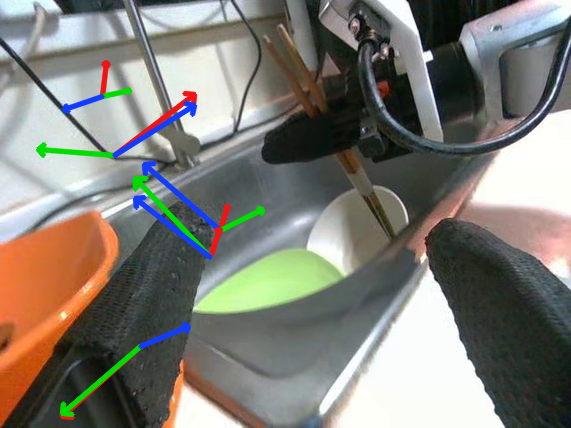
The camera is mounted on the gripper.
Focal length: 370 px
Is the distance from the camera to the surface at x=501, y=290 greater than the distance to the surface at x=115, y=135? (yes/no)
no
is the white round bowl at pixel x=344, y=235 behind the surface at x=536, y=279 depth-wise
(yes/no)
yes
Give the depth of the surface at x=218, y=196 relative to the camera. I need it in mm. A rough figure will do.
559 millimeters
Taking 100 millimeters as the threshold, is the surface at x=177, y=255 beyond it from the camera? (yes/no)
no
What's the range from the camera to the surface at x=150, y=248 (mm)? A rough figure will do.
76 millimeters
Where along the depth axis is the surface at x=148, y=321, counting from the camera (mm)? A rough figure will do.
64 millimeters
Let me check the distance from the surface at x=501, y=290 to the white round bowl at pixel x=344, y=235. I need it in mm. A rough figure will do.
474 millimeters
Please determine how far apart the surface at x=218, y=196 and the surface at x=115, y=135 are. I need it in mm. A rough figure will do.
182 millimeters
